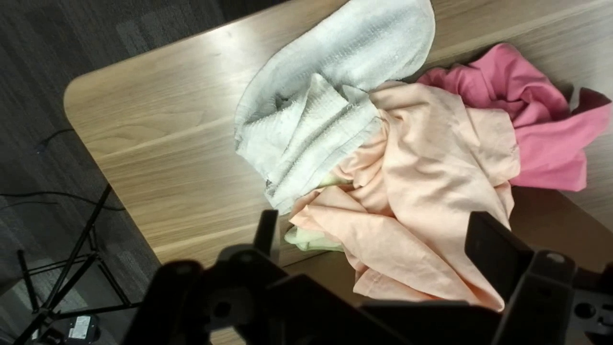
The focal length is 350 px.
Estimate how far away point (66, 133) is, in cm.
126.0
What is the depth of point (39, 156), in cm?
131.1
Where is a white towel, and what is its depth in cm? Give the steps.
Pixel: (307, 120)
Endpoints: (293, 40), (376, 132)
Size in the image = √((376 − 293)² + (132 − 40)²) = 124 px
Actual size ≈ 15.1 cm
Distance = focal length × actual size / size in the image = 350 × 15.1 / 124 = 42.6 cm
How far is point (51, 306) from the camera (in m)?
1.18
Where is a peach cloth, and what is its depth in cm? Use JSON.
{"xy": [431, 170], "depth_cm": 39.9}
